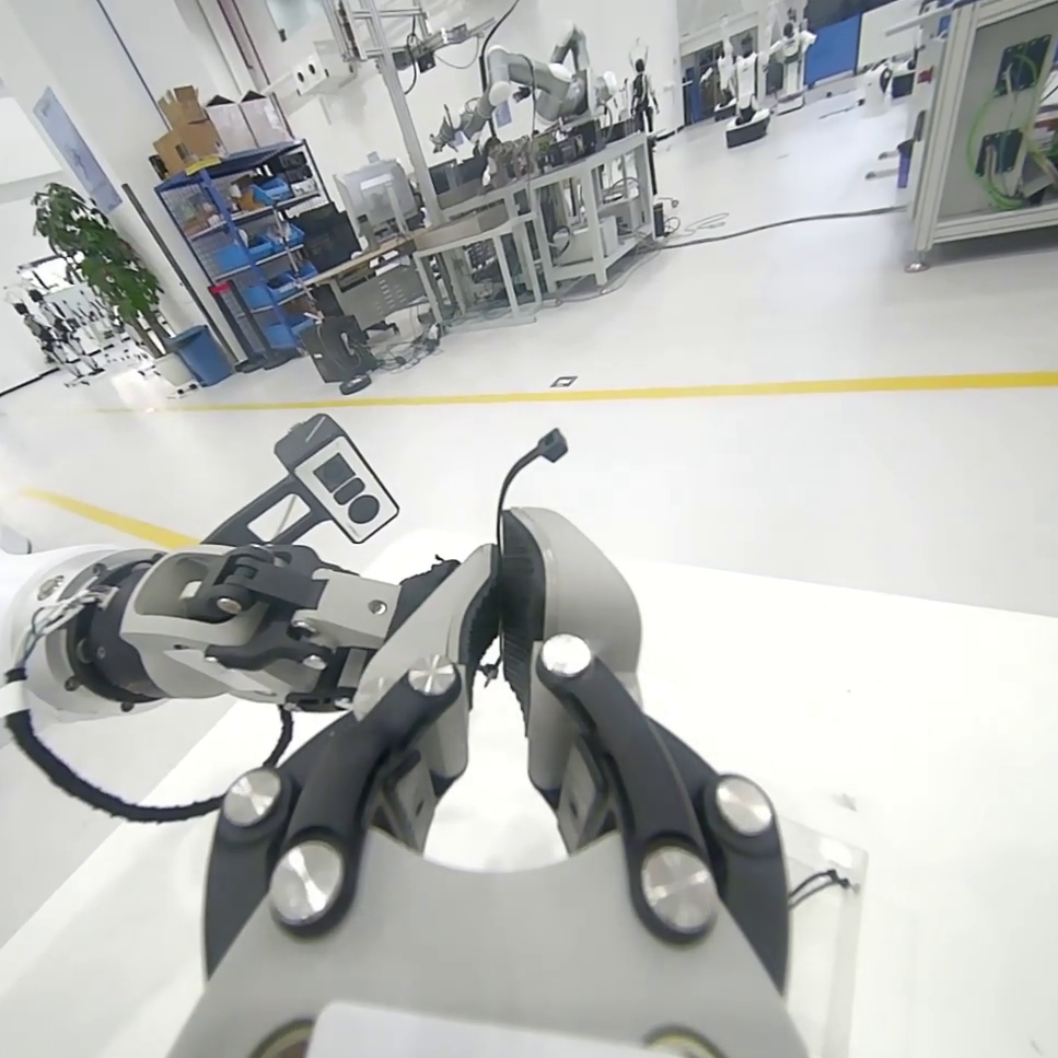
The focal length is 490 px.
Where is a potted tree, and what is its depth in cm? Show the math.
Pixel: (102, 262)
Endpoints: (87, 285), (132, 247)
Size in the image = √((132 − 87)² + (285 − 247)²) = 59 px
Real size ≈ 53.3 cm
Distance = focal length × real size / size in the image = 490 × 53.3 / 59 = 442.7 cm
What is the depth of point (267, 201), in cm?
420.4
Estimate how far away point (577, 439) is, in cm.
208.8
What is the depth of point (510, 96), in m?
2.946
